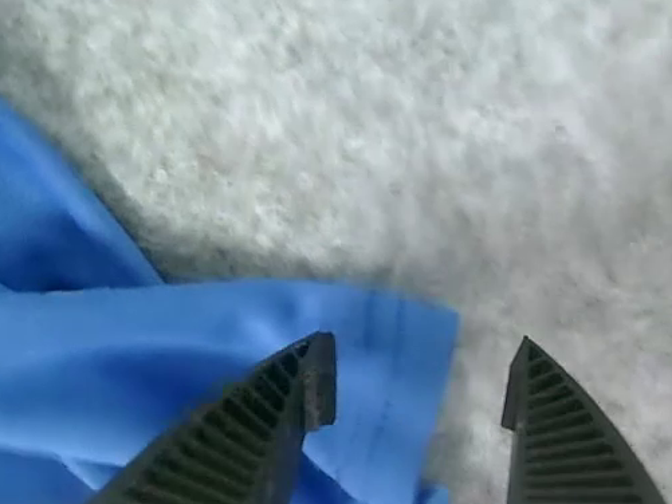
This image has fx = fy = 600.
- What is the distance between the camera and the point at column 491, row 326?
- 135 mm.
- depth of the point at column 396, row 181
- 123 mm.
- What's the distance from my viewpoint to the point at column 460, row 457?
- 151 mm.
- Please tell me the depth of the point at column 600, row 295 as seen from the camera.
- 130 mm.
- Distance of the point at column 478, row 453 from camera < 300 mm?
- Yep.
